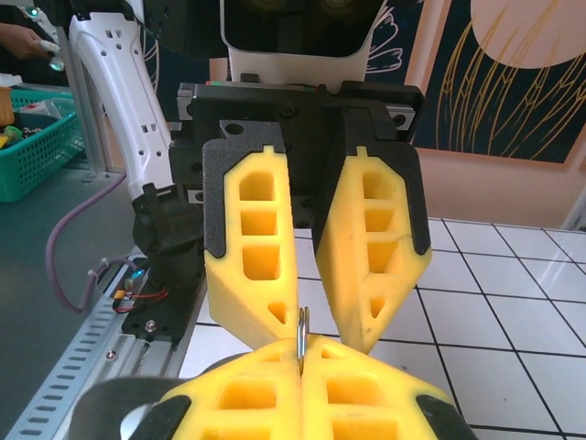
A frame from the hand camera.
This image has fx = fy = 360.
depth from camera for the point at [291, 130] ~13.6 cm
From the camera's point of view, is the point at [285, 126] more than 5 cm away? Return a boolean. True
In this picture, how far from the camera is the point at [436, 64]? ~62.7 cm
